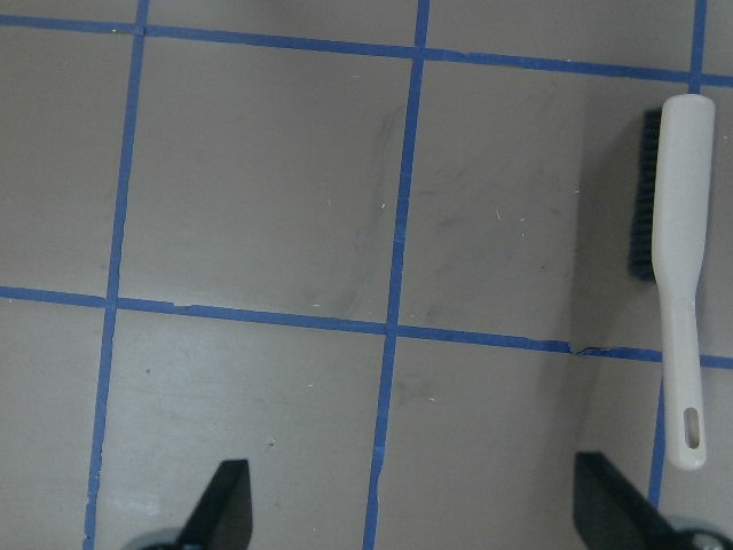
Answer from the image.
(1) In end-effector terms, how much left/right and up/down until the tool tip points at the brush handle at pixel x=688, y=115? [millimetres] Just the number. Use signs: + is right and down.
Solution: [+226, -154]
(2) Depth estimate for the brush handle at pixel x=688, y=115, please. [millimetres] Just the number.
Solution: 398
